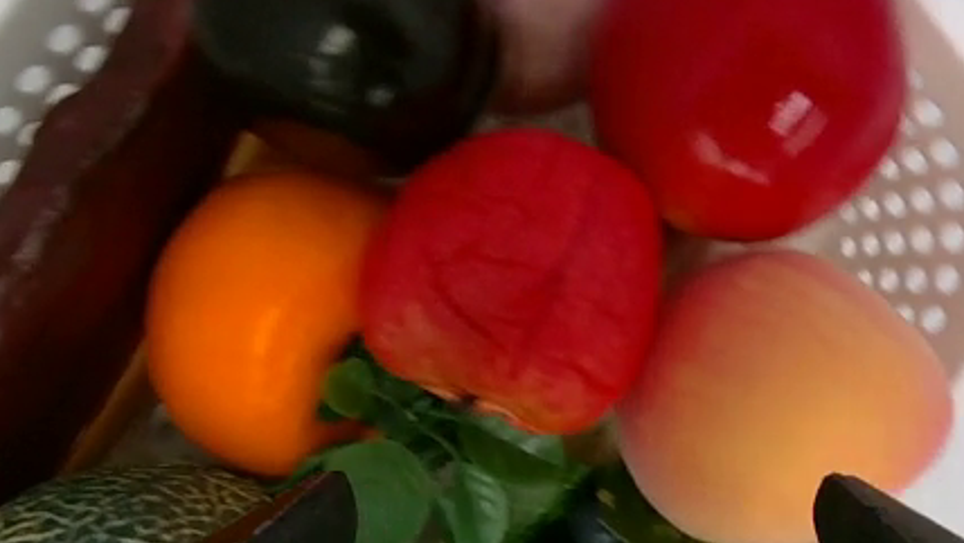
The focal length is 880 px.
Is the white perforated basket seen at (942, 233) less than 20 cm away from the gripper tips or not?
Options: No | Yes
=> Yes
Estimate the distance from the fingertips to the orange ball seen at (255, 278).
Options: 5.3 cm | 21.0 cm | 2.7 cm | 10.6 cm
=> 10.6 cm
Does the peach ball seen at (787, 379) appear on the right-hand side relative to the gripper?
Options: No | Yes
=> Yes
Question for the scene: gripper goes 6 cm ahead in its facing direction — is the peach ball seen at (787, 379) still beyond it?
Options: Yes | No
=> No
